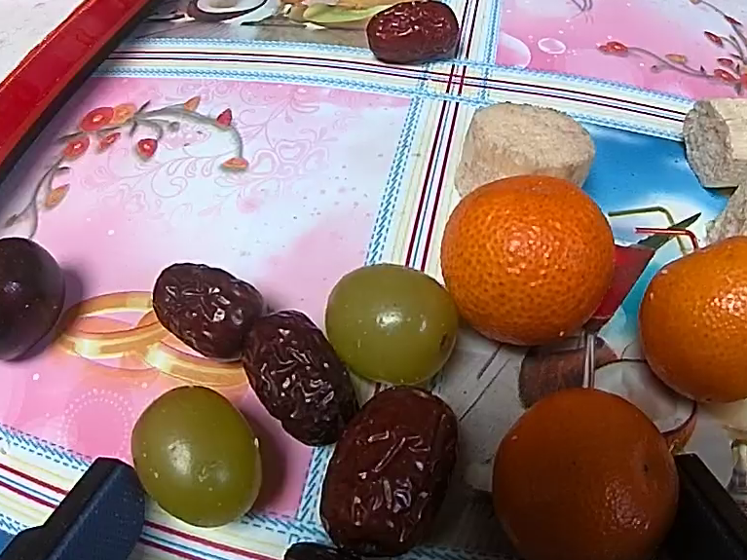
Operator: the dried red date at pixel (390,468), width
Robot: about 2.0 centimetres
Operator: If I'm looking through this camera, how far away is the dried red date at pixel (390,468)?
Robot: about 9.4 centimetres
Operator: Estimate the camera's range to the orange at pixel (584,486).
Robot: about 8.5 centimetres
